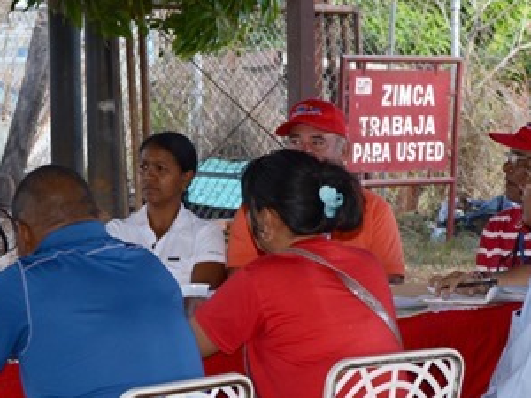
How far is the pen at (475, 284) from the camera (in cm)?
522.7
